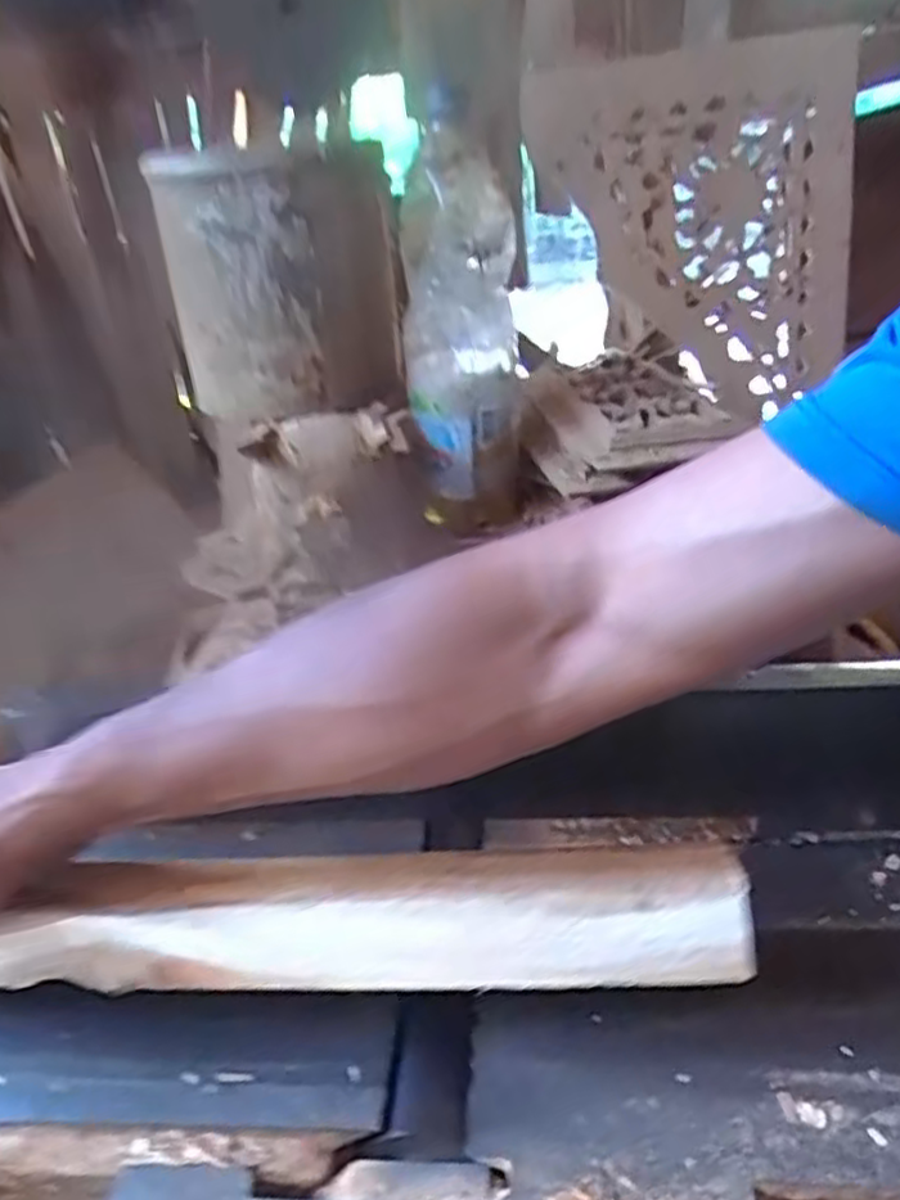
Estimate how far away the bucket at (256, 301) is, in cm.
64.9
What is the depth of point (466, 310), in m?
0.625
